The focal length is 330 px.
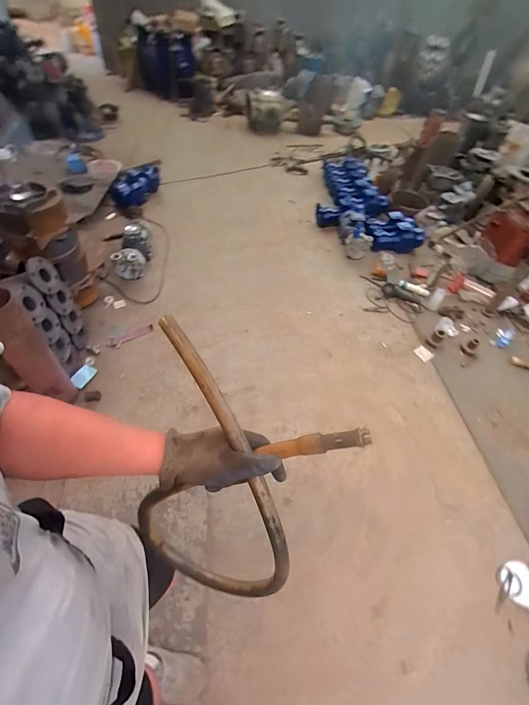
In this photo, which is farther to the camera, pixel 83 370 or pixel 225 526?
pixel 83 370

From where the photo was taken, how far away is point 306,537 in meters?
1.514

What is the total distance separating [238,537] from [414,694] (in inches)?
32.32

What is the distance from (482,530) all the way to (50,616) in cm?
194.1

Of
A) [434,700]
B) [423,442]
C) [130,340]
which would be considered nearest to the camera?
[434,700]

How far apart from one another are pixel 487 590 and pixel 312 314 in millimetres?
1777

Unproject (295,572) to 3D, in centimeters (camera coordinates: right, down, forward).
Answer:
(13.7, 96.3, 142.9)

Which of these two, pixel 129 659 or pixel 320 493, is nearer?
pixel 129 659

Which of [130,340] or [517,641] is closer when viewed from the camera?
[517,641]

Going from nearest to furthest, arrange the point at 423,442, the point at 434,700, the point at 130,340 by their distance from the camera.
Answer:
the point at 434,700
the point at 423,442
the point at 130,340

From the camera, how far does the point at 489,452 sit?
1.899 meters

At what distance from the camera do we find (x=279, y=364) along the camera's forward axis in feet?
7.027

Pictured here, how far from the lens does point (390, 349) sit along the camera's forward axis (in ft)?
7.560

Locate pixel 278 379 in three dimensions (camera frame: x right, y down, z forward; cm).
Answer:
(9.1, 17.4, 206.9)

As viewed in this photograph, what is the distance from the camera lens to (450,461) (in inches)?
72.26

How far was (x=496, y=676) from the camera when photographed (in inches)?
47.84

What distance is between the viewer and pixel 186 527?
4.837 ft

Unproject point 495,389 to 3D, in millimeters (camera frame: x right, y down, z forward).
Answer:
(1520, 246, 2152)

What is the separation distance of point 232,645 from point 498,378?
85.78 inches

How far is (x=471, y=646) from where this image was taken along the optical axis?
4.163 feet

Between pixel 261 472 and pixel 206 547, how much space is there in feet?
4.158

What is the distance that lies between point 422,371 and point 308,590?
1.493m

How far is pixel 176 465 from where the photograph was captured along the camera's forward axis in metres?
0.417
